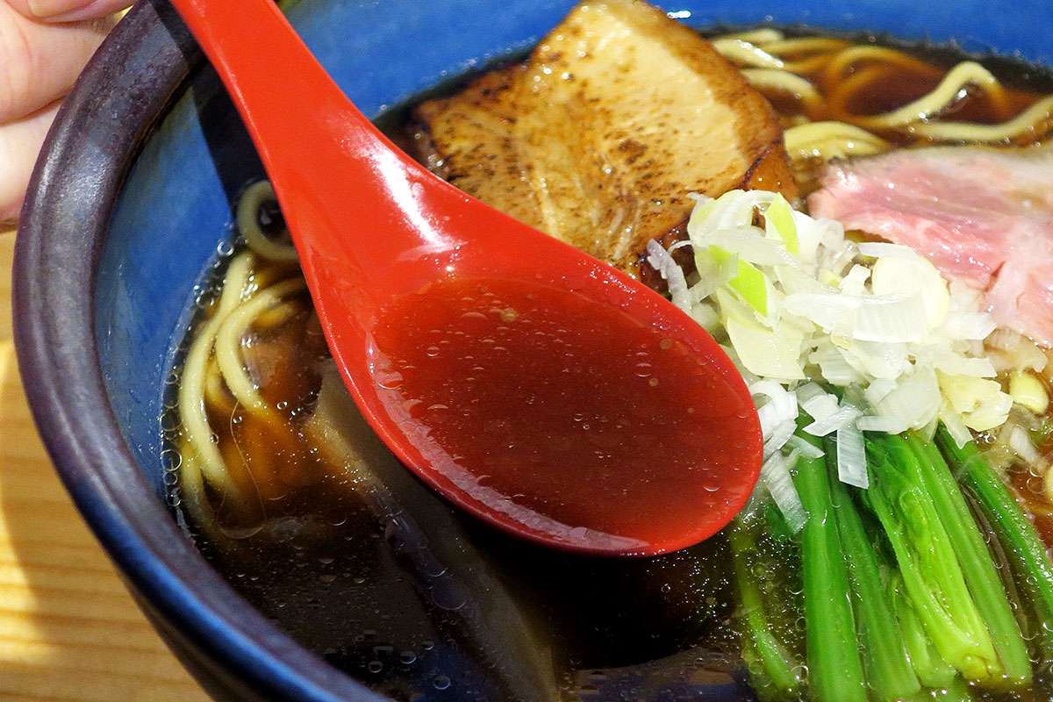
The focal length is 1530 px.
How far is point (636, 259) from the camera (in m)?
0.28
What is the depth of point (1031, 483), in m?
0.26
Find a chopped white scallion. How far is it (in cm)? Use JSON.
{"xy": [843, 323], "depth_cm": 25.8}
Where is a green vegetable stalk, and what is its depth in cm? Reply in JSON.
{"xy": [972, 560], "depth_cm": 24.3}
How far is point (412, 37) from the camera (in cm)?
31.4
